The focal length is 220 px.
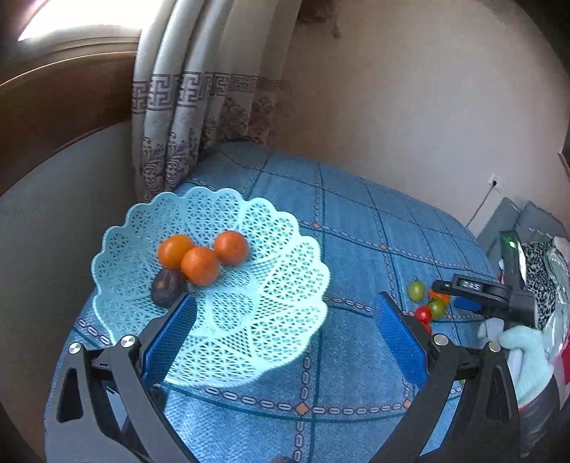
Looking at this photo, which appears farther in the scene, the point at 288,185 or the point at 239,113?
the point at 239,113

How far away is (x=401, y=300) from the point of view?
0.901 ft

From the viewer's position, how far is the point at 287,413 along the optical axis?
0.467 feet

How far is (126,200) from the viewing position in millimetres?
307

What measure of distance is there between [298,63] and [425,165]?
896 mm

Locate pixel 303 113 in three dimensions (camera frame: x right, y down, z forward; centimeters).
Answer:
(10.2, -62.3, 101.4)

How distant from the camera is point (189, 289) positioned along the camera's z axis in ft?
0.674

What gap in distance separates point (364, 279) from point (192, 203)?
0.247m

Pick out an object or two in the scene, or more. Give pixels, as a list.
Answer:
- window (78,17)

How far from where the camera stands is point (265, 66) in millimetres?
542

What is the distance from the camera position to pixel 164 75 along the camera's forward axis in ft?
0.604

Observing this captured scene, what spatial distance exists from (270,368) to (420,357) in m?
0.101

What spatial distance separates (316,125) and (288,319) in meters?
1.082

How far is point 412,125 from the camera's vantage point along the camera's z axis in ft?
3.080

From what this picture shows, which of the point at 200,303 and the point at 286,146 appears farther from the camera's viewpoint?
the point at 286,146

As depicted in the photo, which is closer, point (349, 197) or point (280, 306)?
point (280, 306)

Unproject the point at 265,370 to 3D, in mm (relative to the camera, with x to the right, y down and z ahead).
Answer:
(-12, 92, 127)

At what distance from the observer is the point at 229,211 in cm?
26.4
